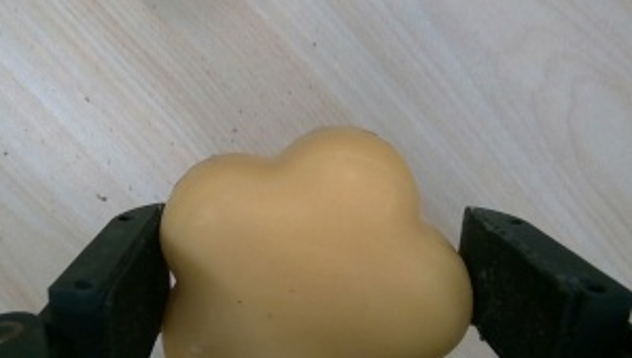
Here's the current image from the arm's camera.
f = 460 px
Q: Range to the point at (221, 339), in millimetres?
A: 75
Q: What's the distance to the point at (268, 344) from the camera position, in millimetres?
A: 75
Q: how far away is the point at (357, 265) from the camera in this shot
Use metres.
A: 0.075
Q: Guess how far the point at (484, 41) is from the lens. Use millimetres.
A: 177
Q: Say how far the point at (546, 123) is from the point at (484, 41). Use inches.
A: 1.5
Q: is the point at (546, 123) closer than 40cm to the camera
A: yep
